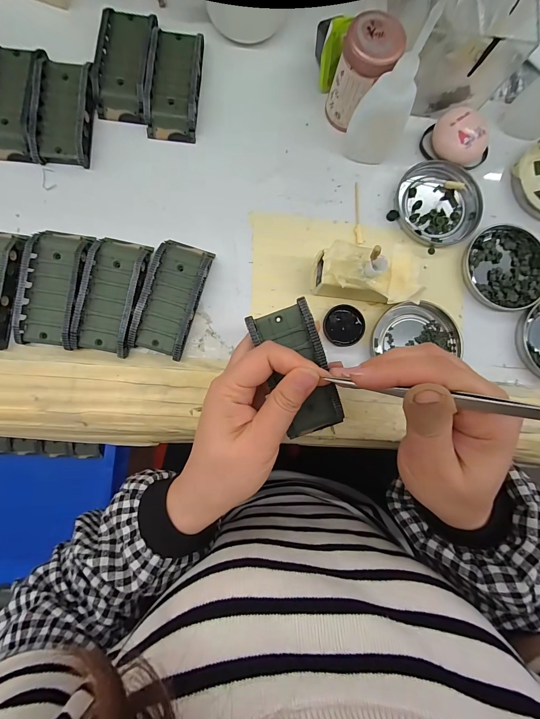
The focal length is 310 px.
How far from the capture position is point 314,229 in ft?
0.930

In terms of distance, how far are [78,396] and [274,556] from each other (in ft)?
0.629

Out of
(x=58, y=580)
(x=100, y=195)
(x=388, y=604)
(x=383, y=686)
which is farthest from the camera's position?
(x=100, y=195)

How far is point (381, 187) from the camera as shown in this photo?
11.42 inches

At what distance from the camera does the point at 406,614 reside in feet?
0.595

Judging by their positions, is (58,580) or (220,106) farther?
(220,106)

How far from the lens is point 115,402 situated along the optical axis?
0.814 ft

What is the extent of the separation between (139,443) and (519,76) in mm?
503

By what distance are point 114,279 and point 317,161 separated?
214 mm

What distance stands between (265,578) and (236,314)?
0.633 feet

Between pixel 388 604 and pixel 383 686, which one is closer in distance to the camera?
pixel 383 686

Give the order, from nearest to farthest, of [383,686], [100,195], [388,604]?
[383,686] < [388,604] < [100,195]

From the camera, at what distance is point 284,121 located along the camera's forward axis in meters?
0.288

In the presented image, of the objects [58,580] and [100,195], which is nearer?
[58,580]

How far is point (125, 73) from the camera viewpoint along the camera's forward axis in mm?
264

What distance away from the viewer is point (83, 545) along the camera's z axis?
223 mm

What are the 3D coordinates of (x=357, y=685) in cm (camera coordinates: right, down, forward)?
(4.2, 16.0, 15.5)

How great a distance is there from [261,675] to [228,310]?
0.231 meters

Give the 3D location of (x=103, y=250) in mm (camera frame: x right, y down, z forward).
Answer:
(-137, -89, 248)

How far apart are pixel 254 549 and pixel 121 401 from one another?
0.151 m

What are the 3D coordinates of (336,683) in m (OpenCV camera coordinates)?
(0.032, 0.160, 0.155)

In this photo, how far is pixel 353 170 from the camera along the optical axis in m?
0.290

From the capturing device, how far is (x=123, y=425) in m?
0.251
